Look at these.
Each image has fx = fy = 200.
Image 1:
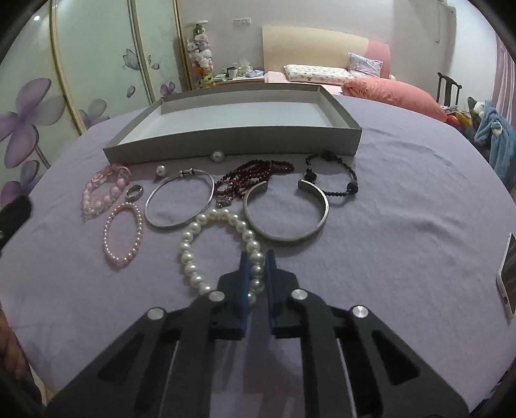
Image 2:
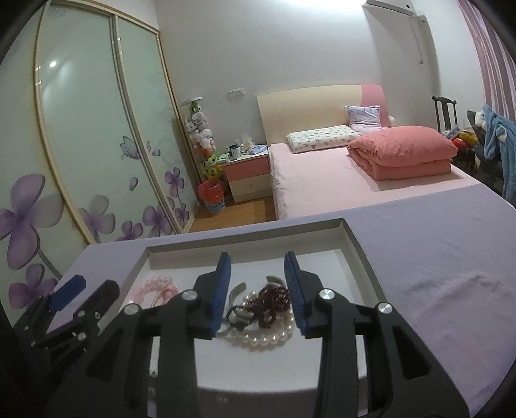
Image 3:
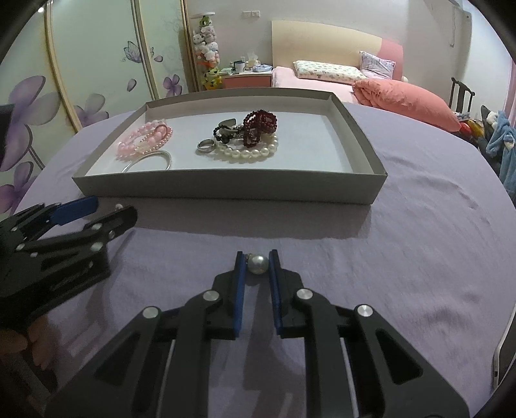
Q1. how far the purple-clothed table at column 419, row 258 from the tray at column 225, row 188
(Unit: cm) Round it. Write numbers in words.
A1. Seventeen centimetres.

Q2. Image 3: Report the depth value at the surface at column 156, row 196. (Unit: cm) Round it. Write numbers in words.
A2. Sixteen centimetres.

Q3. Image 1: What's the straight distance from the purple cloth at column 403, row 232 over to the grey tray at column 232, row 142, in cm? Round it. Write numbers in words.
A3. Eighteen centimetres.

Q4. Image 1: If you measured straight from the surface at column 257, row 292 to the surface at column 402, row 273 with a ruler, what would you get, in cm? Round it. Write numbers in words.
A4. Ten centimetres.

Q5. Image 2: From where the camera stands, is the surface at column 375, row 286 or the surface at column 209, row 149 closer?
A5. The surface at column 375, row 286.

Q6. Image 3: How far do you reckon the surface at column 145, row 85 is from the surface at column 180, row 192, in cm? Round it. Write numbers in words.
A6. One hundred forty-seven centimetres.

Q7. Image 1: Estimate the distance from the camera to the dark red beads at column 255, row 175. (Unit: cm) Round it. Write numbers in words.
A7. Eighteen centimetres.

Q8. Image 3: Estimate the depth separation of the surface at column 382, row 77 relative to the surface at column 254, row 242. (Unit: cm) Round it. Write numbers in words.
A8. One hundred nineteen centimetres.

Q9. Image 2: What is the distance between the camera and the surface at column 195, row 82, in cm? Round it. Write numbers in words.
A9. One hundred seventy-one centimetres.

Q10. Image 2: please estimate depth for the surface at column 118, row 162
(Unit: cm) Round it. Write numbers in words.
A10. One hundred one centimetres.

